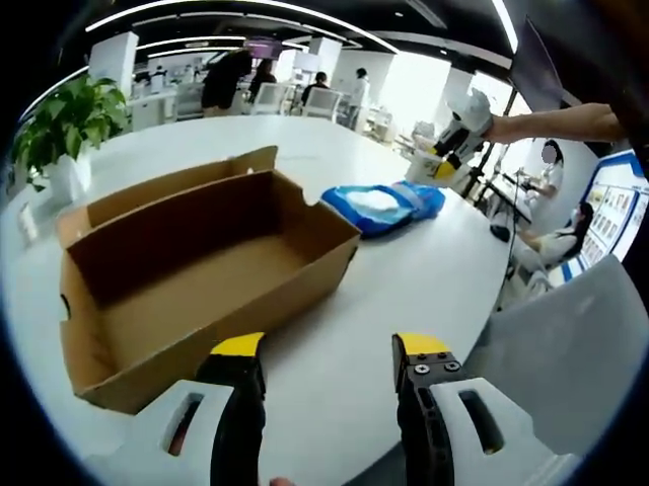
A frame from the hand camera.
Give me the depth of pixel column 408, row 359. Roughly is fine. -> about 8 centimetres
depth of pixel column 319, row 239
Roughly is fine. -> about 25 centimetres
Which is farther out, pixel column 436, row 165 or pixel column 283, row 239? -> pixel column 436, row 165
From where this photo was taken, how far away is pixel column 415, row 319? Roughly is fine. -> about 25 centimetres
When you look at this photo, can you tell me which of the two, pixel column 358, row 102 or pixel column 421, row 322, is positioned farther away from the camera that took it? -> pixel column 358, row 102
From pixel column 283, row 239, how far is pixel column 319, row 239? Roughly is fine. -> about 7 centimetres
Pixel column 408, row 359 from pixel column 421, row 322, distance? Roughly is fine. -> about 20 centimetres
